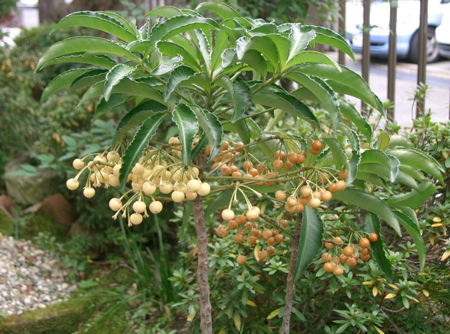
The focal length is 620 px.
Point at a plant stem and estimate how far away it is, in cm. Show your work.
Pixel: (291, 276)
Opposite edges: (284, 333), (299, 212)
Size in the image = sqrt((299 - 284)**2 + (333 - 212)**2) = 122 px
Actual size ~ 14.9 cm
Distance = focal length * actual size / size in the image = 620 * 14.9 / 122 = 75.7 cm
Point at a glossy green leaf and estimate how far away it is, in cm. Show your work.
Pixel: (84, 47)
Opposite edges: (42, 55), (138, 57)
Size in the image = sqrt((138 - 42)**2 + (57 - 55)**2) = 96 px
Actual size ~ 10.2 cm
Distance = focal length * actual size / size in the image = 620 * 10.2 / 96 = 65.9 cm
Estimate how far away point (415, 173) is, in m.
0.716
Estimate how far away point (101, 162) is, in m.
0.684
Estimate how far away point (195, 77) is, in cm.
64.5
